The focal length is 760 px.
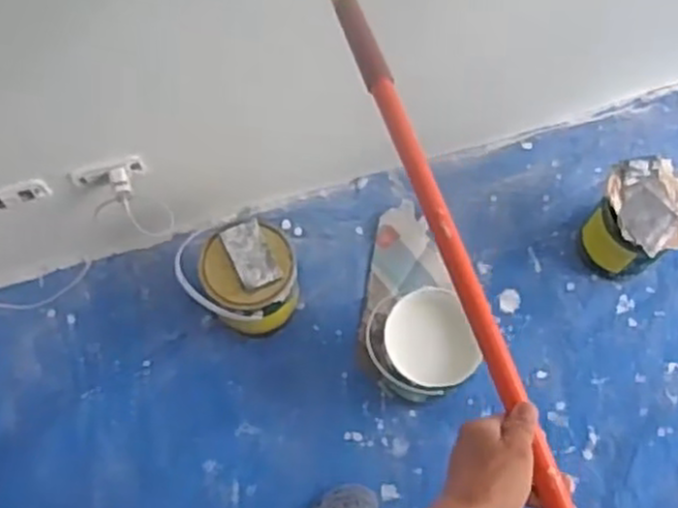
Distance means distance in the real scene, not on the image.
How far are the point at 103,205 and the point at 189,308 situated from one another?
0.305 metres

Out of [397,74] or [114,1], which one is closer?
[114,1]

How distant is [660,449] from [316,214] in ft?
2.622

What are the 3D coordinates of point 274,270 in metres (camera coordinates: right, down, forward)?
(-0.108, 0.028, 1.291)

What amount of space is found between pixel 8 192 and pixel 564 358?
1.023m

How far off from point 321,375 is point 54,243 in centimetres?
57.0

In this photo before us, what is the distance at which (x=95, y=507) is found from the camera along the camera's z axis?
132.8 centimetres

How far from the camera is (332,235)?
1.526 metres

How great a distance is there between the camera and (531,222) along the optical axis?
5.062 feet

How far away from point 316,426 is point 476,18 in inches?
33.63

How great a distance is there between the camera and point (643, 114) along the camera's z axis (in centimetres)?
160.8

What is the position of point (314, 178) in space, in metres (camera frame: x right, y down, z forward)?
(-0.051, -0.158, 1.614)

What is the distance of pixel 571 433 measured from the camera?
4.535 ft

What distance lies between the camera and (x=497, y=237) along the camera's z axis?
153.1cm

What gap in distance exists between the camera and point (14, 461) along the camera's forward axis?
1.366m

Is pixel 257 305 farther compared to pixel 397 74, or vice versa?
pixel 397 74

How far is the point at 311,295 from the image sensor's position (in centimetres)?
148.0

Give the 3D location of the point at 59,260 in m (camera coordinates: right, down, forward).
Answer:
(-0.539, 0.014, 1.504)

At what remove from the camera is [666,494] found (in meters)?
1.350

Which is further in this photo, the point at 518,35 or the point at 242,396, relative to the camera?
the point at 518,35

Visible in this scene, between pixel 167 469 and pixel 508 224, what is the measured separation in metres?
0.811
